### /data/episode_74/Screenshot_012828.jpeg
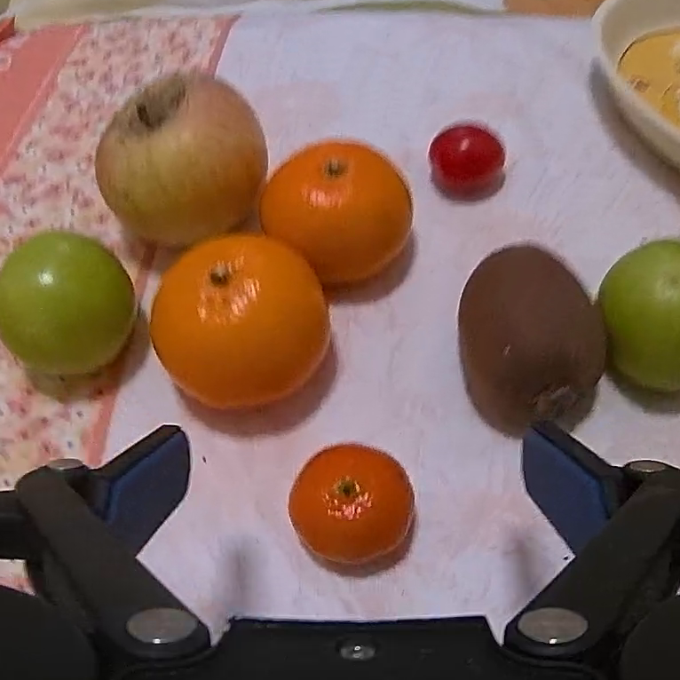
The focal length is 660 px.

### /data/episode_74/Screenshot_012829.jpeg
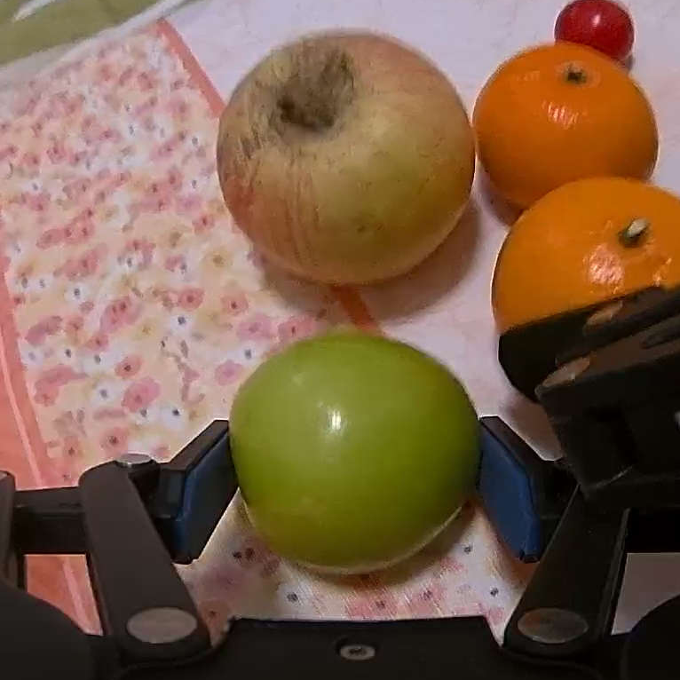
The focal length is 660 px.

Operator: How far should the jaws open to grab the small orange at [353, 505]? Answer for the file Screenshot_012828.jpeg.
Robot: approx. 3.8 cm
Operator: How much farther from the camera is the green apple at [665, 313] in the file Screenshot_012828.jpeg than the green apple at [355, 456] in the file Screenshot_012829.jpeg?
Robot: 8.2 cm
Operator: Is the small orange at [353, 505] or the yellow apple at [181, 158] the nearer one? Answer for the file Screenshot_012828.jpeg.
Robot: the small orange
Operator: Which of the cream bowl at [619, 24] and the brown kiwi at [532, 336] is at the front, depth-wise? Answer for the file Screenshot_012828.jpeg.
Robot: the brown kiwi
